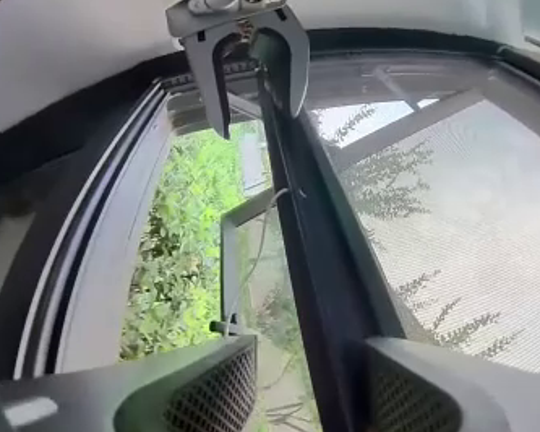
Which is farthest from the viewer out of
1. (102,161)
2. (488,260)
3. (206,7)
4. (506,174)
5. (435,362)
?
(506,174)

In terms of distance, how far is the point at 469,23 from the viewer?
1.140 feet

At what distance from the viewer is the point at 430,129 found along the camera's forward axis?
19.23 inches

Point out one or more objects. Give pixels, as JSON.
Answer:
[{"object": "bar", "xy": [318, 241]}]

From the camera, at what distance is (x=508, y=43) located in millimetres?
362

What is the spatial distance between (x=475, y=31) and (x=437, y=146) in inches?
11.76

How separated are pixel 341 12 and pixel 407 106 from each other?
260 mm

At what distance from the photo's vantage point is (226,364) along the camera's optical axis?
0.260ft

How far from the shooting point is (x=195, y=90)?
0.412 meters

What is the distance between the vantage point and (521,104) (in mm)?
338

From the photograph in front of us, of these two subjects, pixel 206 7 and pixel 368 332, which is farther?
pixel 206 7

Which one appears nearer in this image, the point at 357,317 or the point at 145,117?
the point at 357,317

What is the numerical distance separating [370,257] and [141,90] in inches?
18.93

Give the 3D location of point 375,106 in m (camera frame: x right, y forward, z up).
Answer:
(0.232, 0.495, 0.251)

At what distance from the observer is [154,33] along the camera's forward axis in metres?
0.362

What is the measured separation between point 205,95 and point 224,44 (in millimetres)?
50

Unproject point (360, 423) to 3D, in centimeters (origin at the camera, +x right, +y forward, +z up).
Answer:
(3.4, 7.8, -8.5)

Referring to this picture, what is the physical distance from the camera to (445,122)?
1.555ft
